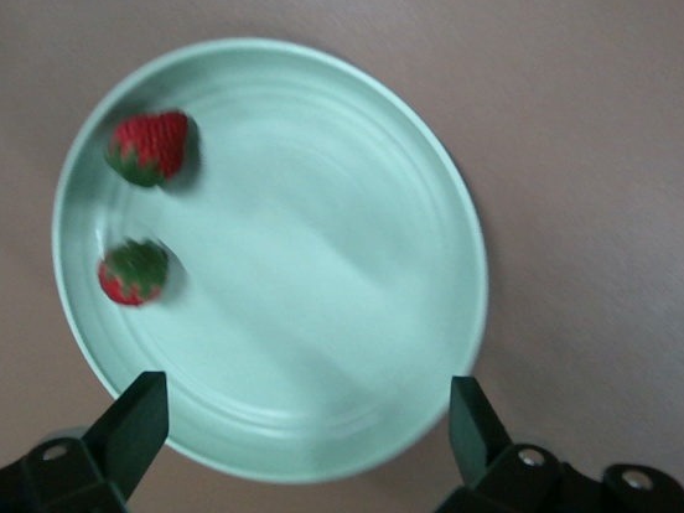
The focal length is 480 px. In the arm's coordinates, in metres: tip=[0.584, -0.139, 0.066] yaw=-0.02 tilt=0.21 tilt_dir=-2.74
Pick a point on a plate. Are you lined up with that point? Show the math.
Plate: pixel (311, 290)
Where the gripper would land: (344, 328)
Error right in the image ≈ -0.016 m
Error up in the image ≈ 0.018 m
Image right, in the arm's axes = (cos(yaw), sin(yaw)) = (cos(-0.02), sin(-0.02)) = (1.000, -0.020)
Image up, in the arm's axes = (-sin(yaw), cos(yaw)) = (0.020, 1.000)
Move = error right × image right + error up × image up = -0.016 × (1.000, -0.020) + 0.018 × (0.020, 1.000) = (-0.016, 0.018) m
Goal = tip + move = (0.584, -0.139) + (-0.016, 0.018) = (0.568, -0.121) m
Distance to move = √((-0.016)² + 0.018²) = 0.024 m
Lined up (within 0.02 m)? 0.024 ≥ 0.02, so no
